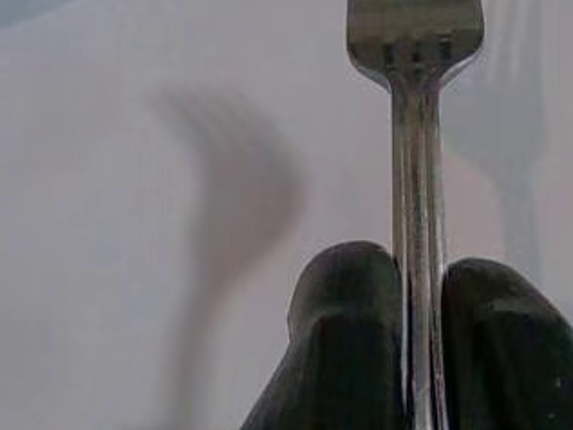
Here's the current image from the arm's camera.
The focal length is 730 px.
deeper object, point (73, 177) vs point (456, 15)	point (73, 177)
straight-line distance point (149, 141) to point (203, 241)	1.2 inches
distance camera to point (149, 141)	6.7 inches
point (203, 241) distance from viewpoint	6.1 inches
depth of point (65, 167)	6.6 inches
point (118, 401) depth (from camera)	5.4 inches
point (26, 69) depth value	7.4 inches
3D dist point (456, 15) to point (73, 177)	3.6 inches
